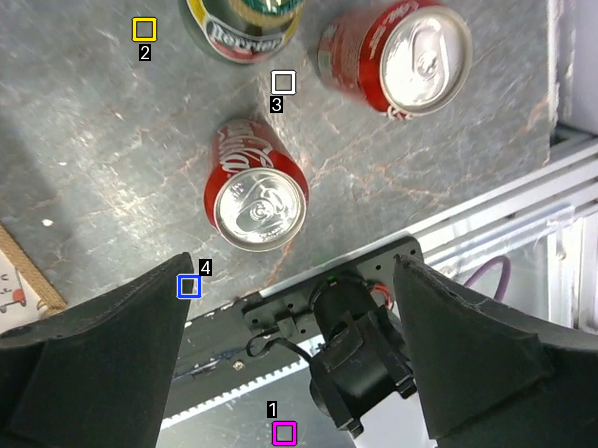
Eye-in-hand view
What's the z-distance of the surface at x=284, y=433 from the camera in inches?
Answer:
19.2 inches.
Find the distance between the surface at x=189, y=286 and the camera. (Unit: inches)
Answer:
5.8 inches.
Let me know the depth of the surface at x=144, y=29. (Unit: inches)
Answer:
10.3 inches.
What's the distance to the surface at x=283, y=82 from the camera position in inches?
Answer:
11.8 inches.
